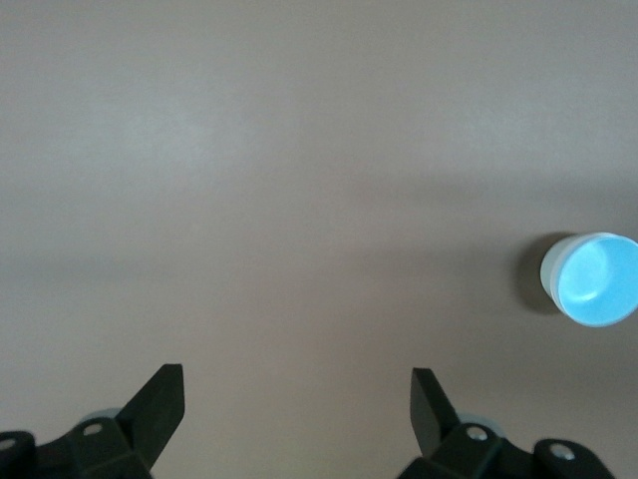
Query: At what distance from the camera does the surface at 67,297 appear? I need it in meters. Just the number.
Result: 0.54
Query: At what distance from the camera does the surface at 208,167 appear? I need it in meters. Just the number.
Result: 0.51
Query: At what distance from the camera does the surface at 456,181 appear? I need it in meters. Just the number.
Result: 0.51
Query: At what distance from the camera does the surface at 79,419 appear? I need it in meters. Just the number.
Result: 0.58
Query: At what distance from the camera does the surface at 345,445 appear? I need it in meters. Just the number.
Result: 0.59
